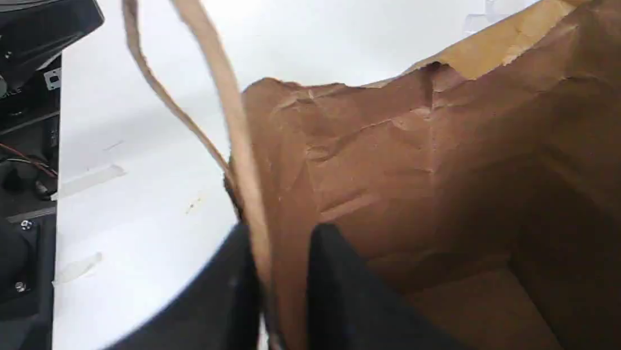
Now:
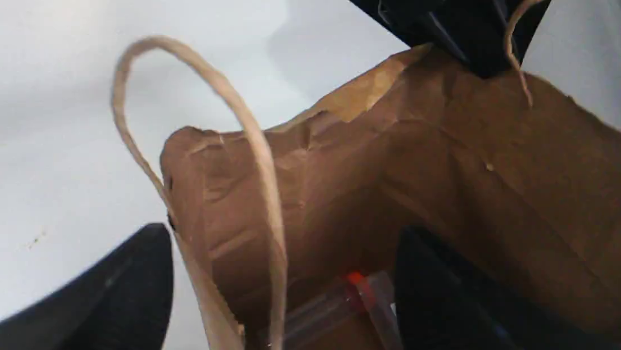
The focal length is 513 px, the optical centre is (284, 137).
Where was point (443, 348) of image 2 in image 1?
on the gripper
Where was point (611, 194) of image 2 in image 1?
out of view
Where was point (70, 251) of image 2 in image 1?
[223, 218]
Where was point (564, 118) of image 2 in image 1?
out of view
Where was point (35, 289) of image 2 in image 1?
[192, 254]
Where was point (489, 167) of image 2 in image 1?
out of view
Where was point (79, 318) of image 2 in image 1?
on the gripper
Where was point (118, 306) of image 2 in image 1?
on the gripper
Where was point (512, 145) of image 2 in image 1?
out of view
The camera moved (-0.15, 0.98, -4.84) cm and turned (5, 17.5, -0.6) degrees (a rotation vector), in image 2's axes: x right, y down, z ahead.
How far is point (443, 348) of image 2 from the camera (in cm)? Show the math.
Match in image 1: it moves with the camera, so can't triangulate
Estimated depth ≈ 9.1 cm
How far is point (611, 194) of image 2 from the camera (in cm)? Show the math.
Match in image 1: out of view, so can't triangulate
Estimated depth ≈ 24.8 cm
